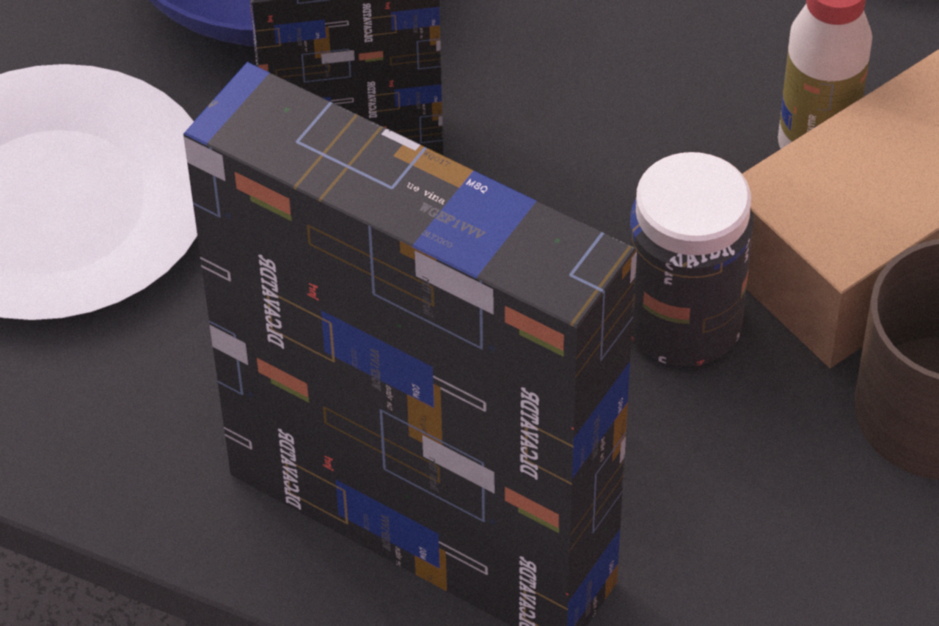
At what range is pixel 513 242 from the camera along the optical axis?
1.189 m

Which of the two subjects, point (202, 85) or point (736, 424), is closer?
point (736, 424)

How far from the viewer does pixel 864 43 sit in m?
1.488

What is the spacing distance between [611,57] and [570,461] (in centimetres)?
41.8

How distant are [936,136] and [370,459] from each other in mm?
357

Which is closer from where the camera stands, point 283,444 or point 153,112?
point 283,444

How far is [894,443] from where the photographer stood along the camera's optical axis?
1.426 meters

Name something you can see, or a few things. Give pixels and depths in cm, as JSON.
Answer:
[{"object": "box", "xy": [414, 350], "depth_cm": 124.9}]

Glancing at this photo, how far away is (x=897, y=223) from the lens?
1.449 meters

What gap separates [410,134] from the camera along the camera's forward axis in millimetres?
1506

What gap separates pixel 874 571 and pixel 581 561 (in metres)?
0.166

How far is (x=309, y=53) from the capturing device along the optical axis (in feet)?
4.740

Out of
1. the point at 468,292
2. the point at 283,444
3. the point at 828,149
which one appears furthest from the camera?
the point at 828,149

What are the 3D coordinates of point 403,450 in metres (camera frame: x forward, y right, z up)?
(1.319, -0.030, -0.063)

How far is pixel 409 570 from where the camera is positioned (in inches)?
55.25

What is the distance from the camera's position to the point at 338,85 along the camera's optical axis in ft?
4.813

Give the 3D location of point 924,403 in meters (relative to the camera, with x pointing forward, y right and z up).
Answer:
(1.388, 0.220, -0.044)

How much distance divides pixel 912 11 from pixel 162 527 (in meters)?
0.527
